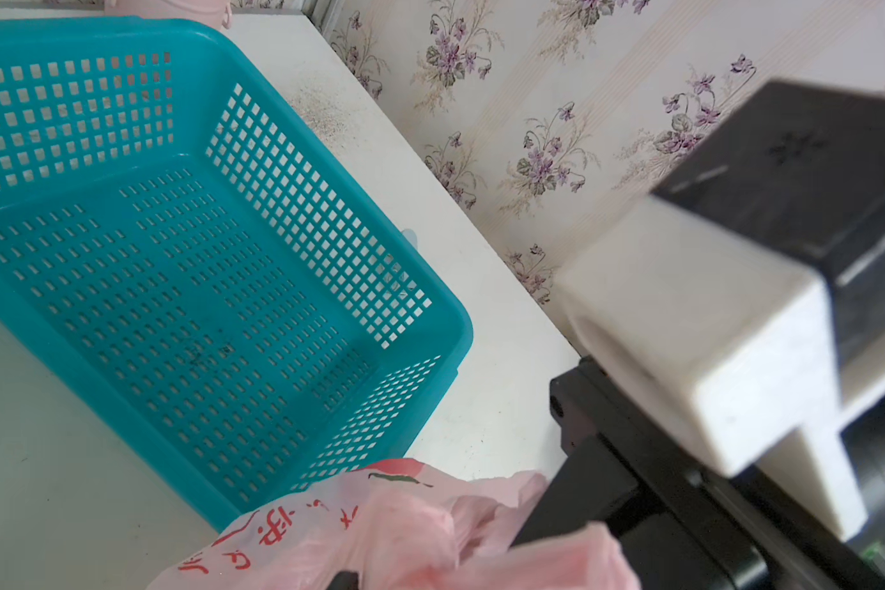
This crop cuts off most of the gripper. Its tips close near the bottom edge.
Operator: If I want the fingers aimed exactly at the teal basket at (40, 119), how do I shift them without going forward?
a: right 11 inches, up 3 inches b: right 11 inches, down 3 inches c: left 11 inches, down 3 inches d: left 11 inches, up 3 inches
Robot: d
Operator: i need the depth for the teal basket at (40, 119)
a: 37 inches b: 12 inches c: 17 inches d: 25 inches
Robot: b
